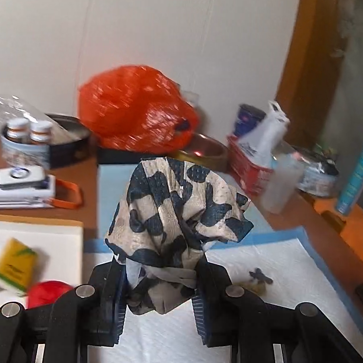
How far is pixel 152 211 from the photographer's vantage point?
0.086 metres

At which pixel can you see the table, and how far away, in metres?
[88, 172], 0.583 metres

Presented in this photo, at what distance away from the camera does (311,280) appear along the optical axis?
438 mm

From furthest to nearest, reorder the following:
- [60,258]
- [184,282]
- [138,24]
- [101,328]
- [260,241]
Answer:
1. [138,24]
2. [260,241]
3. [60,258]
4. [184,282]
5. [101,328]

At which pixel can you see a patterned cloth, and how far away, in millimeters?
(181, 212), 93 millimeters

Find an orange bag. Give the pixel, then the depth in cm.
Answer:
(136, 108), 59.2 cm

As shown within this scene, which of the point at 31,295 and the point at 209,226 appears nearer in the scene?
the point at 209,226

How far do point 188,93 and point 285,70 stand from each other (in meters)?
0.468

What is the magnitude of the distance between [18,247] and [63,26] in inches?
26.22

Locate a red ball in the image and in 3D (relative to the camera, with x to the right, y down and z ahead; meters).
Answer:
(48, 291), at (-0.156, 0.131, 0.243)

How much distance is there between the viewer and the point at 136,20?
2.178ft

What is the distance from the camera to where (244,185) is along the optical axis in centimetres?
69.7

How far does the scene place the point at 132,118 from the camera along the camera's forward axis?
606 millimetres

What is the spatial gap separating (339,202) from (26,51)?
1.144 m

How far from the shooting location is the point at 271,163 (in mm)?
658

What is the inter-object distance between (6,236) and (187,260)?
39.5 cm

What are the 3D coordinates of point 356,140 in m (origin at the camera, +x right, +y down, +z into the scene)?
(0.830, -0.193, 0.947)

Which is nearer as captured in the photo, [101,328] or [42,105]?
[101,328]

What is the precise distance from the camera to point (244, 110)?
2.910 feet

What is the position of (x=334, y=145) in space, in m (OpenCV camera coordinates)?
(0.766, -0.181, 1.060)

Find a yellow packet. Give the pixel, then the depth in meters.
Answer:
(15, 269), 0.263 meters

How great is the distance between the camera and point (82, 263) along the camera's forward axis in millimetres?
352
